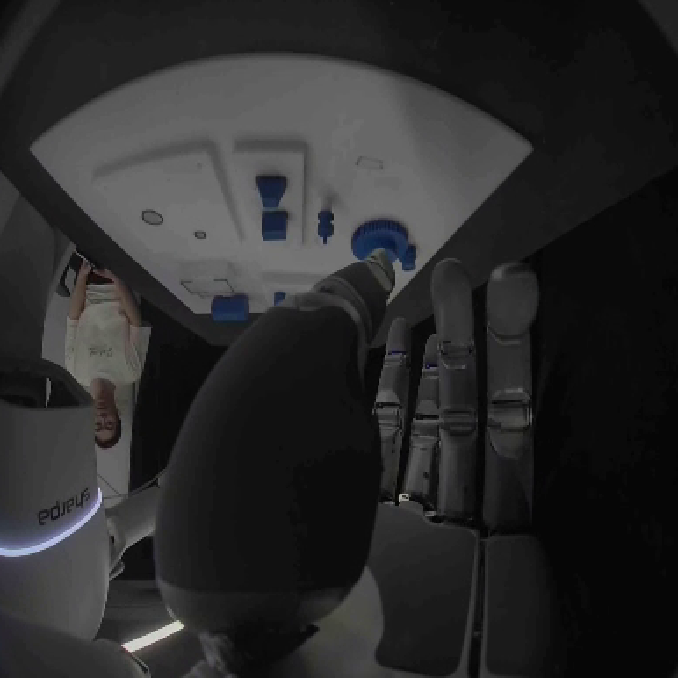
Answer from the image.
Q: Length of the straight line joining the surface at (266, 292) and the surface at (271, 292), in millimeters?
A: The distance separating the surface at (266, 292) and the surface at (271, 292) is roughly 8 millimeters.
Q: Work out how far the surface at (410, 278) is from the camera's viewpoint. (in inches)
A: Relative to the camera, the surface at (410, 278) sits at a depth of 11.4 inches.
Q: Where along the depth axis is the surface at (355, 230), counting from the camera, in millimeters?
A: The distance between the lens and the surface at (355, 230) is 219 millimeters.
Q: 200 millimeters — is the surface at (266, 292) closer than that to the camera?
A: nope
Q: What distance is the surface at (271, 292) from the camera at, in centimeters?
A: Looking through the camera, the surface at (271, 292) is about 34.1 centimeters away.
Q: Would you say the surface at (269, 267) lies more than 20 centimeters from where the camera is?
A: yep
